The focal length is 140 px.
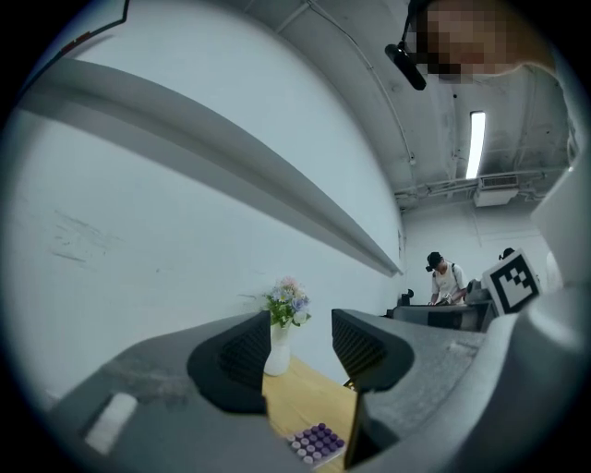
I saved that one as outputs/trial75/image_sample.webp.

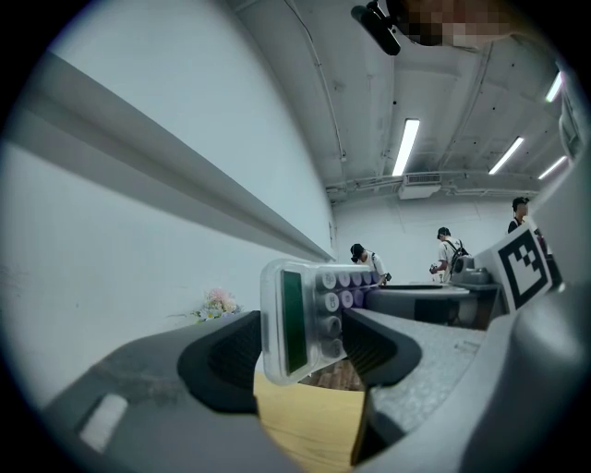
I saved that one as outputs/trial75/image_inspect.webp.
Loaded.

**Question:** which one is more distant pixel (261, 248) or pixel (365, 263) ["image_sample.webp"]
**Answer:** pixel (365, 263)

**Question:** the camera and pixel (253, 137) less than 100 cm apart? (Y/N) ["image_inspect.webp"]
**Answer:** Y

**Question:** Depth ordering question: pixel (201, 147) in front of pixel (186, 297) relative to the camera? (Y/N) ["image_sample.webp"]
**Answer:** N

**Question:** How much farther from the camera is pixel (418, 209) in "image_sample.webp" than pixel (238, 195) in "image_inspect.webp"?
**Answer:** 215.0 cm

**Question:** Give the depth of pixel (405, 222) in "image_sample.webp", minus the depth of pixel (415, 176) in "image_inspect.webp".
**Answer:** 57.7 cm

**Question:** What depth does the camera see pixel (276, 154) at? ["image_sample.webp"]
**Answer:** about 43.0 cm

